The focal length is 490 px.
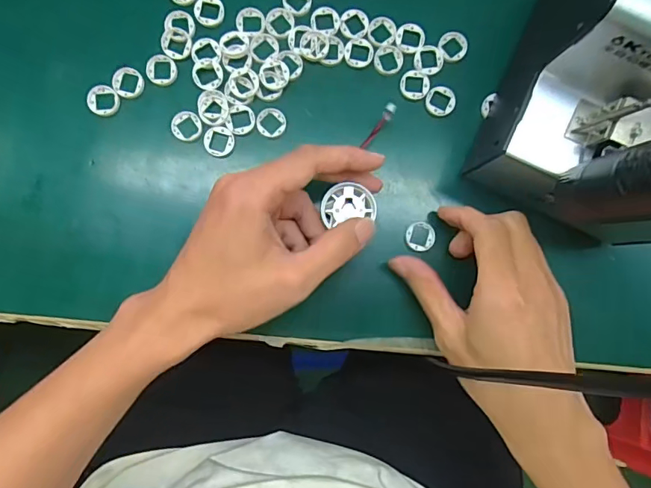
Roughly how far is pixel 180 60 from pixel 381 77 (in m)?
0.150

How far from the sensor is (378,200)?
36.2 cm

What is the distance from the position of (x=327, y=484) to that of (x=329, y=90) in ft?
1.019

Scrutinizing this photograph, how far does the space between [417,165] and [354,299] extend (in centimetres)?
11.1

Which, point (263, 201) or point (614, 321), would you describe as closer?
point (263, 201)

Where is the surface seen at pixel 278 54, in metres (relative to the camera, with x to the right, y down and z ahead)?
(-0.035, -0.141, 0.361)

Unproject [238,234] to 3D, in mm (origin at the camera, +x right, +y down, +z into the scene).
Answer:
(-49, -5, 273)

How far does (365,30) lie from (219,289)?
8.83 inches

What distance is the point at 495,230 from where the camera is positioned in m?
0.305

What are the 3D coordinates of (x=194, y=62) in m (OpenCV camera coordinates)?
(-0.096, -0.133, 0.355)

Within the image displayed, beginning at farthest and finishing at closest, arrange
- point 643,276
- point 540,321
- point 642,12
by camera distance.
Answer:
point 643,276
point 540,321
point 642,12

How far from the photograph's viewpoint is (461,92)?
1.196 feet

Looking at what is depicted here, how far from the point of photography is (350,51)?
36.4 cm

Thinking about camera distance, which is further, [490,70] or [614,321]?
[614,321]

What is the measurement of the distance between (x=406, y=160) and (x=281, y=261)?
0.142 metres

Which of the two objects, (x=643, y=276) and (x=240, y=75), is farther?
(x=643, y=276)

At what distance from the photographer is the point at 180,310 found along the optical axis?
284mm

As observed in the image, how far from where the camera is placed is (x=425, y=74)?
36.4 centimetres

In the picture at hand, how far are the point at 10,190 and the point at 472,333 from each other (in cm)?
33.8

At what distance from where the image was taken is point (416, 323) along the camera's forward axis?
357 millimetres

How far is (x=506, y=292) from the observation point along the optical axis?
288 mm

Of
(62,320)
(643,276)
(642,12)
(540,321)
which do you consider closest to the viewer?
(642,12)

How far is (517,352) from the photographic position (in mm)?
286
